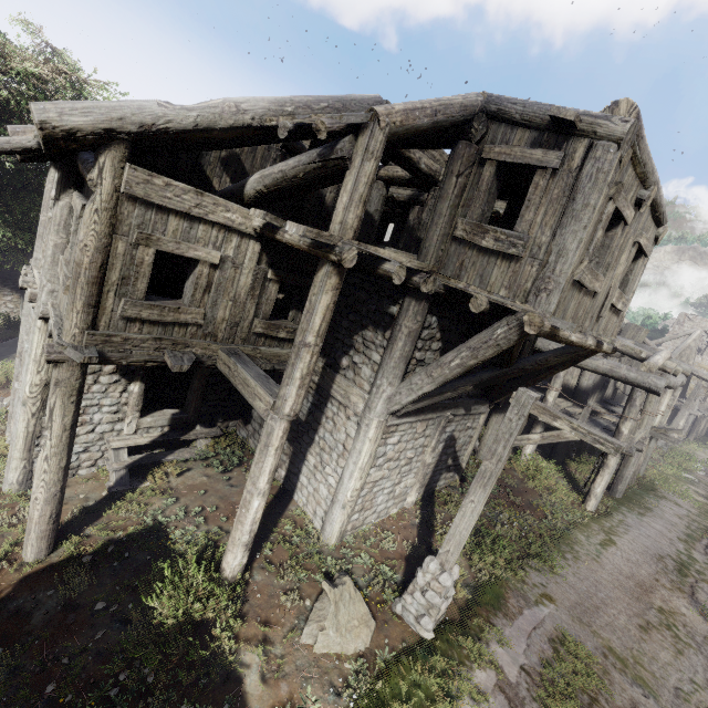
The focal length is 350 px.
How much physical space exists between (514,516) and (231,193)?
1132 centimetres

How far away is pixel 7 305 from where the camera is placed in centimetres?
1853

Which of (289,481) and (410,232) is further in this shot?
(410,232)

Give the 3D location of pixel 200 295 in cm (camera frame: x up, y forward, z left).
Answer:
(109, 662, 286)

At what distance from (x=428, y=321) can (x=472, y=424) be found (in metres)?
4.73

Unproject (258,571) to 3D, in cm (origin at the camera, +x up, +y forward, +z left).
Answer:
(-425, 692, 187)

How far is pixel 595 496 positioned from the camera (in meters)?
11.9

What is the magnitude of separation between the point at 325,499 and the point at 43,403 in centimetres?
637

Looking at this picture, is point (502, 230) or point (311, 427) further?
point (311, 427)

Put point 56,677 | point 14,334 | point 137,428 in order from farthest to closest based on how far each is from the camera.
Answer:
point 14,334 → point 137,428 → point 56,677

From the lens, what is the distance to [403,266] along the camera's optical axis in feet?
18.3

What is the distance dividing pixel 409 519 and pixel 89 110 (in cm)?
1003

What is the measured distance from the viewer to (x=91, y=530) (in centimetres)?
719

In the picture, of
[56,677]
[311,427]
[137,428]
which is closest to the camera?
[56,677]

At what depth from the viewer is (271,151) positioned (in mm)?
10766

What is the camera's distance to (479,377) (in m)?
7.56

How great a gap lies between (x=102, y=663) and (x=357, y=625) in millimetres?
3880

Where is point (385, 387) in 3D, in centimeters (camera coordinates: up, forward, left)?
(-67, 705, -63)

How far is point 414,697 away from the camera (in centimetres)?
539

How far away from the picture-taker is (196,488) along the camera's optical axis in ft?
28.6

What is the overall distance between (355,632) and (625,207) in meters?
8.33

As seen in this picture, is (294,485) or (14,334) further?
(14,334)

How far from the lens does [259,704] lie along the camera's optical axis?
16.6ft
